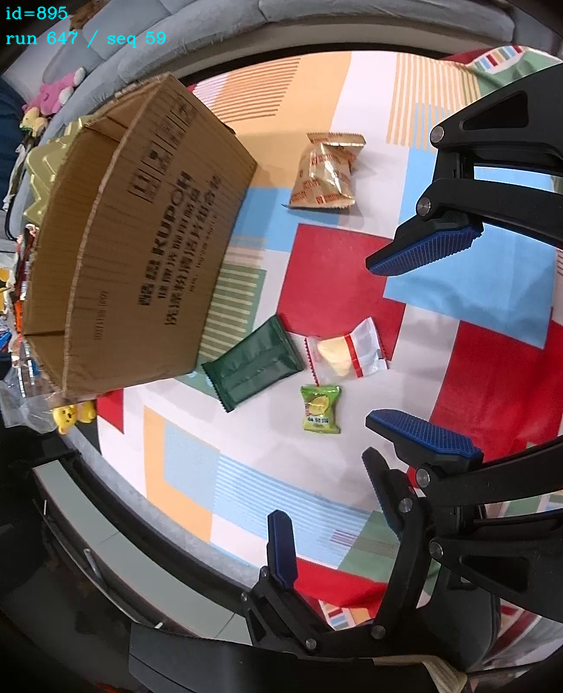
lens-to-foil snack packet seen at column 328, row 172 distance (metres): 0.18
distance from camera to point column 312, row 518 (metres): 0.23
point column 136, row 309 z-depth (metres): 0.16
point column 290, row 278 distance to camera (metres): 0.23
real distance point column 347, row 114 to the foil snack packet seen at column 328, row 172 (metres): 0.11
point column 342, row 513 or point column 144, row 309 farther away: point column 342, row 513
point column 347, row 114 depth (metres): 0.20
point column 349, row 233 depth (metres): 0.21
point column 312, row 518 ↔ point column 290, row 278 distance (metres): 0.24
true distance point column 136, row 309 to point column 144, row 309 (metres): 0.01
